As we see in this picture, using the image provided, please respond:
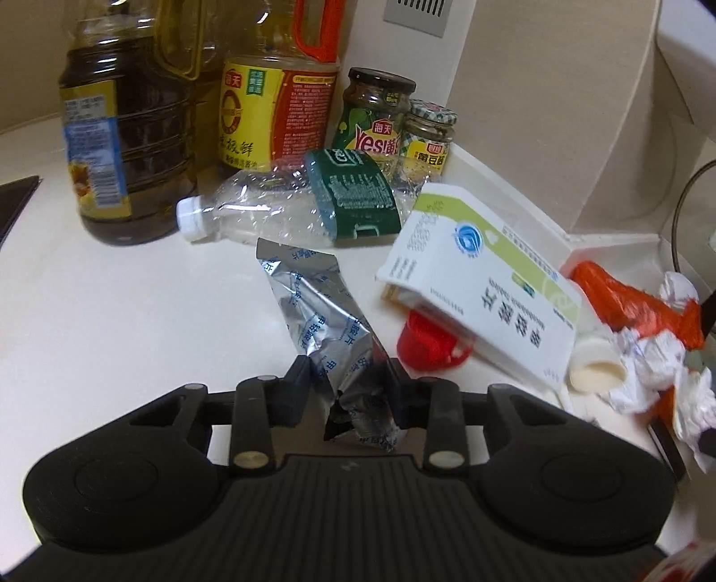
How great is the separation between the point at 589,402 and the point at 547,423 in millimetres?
182

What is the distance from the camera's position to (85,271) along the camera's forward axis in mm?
188

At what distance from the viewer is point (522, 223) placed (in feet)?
0.942

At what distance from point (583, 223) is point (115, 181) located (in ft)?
1.248

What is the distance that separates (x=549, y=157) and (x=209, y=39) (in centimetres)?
33.3

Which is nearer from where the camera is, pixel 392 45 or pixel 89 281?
pixel 89 281

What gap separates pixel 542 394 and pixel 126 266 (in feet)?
1.000

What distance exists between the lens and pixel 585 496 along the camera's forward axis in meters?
0.041

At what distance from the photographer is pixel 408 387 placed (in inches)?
4.10

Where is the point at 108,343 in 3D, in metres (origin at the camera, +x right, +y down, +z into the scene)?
(-0.142, 0.034, 0.156)

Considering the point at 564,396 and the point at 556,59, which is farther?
the point at 556,59

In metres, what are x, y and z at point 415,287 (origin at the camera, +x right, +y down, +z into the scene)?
(0.031, 0.001, 0.153)

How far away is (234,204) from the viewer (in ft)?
0.758

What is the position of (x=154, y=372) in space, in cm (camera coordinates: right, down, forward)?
(-10.6, 4.7, 15.3)

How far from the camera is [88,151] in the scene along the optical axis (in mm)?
154

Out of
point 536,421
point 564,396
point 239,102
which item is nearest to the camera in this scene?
point 536,421

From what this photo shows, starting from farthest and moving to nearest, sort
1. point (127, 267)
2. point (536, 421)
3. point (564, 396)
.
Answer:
point (127, 267) > point (564, 396) > point (536, 421)

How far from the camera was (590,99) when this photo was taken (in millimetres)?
197

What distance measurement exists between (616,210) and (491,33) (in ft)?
0.778

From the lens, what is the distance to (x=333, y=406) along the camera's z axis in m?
0.133

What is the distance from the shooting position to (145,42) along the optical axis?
13.9 centimetres

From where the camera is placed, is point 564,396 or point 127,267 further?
point 127,267

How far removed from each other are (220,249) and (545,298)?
225 mm
